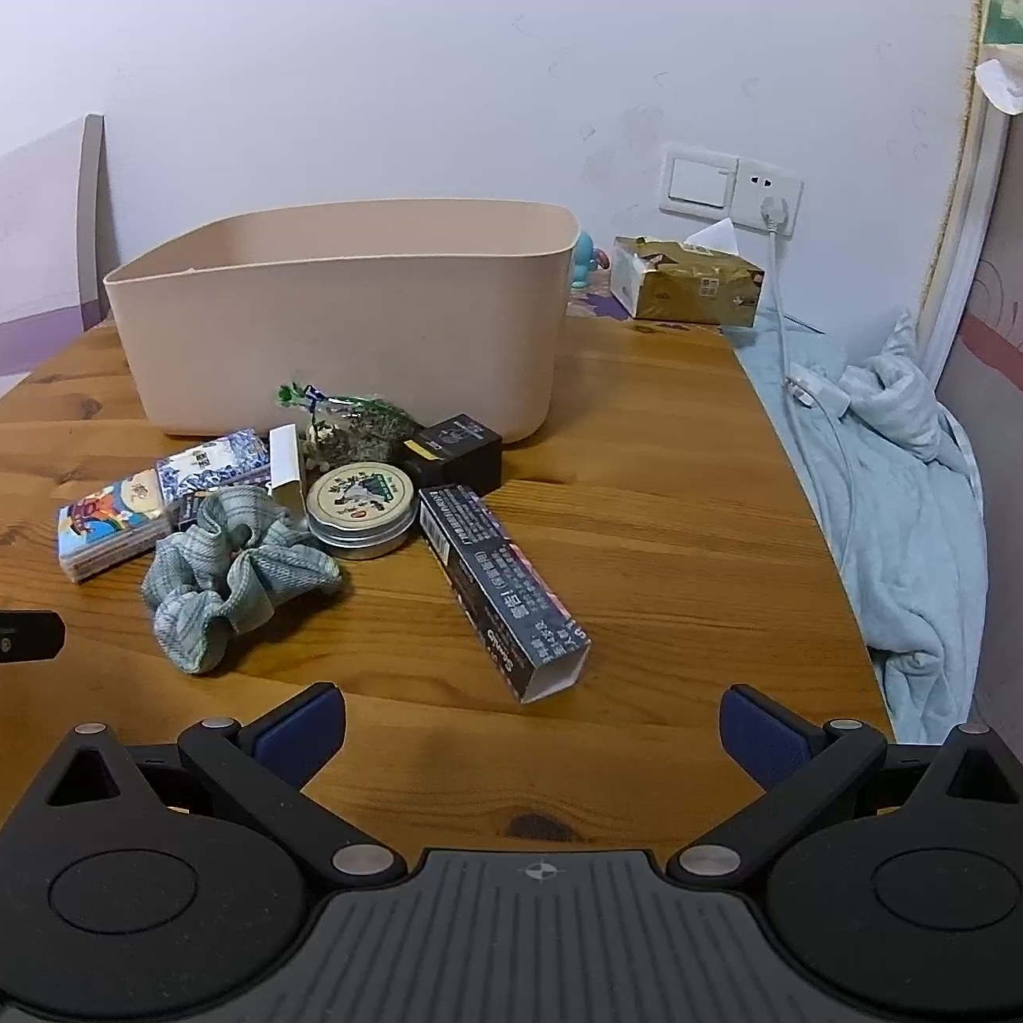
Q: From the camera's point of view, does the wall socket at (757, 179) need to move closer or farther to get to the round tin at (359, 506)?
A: closer
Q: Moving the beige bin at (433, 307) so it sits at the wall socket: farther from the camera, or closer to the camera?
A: farther
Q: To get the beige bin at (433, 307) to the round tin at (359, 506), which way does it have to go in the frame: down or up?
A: down
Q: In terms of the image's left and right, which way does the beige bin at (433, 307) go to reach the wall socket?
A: right
